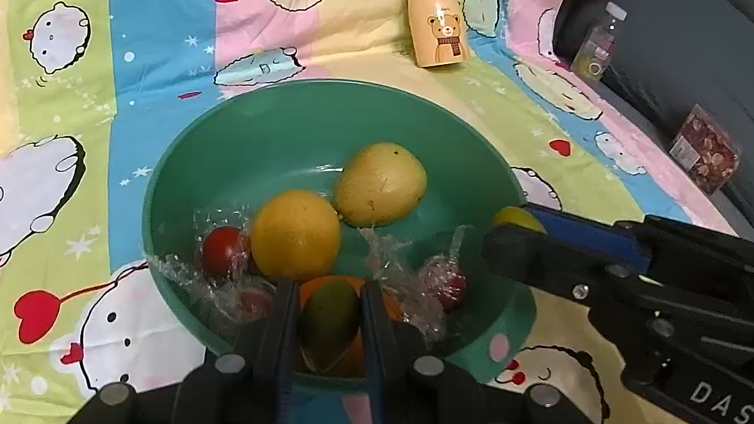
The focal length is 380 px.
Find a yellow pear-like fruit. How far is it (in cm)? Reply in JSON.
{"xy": [381, 185], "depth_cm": 24.3}
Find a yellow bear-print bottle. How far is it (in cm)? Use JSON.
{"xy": [433, 17], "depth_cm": 40.6}
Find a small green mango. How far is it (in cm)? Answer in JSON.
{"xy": [330, 319], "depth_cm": 11.1}
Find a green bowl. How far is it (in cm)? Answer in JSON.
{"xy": [296, 126], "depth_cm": 26.9}
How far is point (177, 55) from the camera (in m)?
0.381
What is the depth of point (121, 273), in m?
0.224
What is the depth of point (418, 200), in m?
0.257
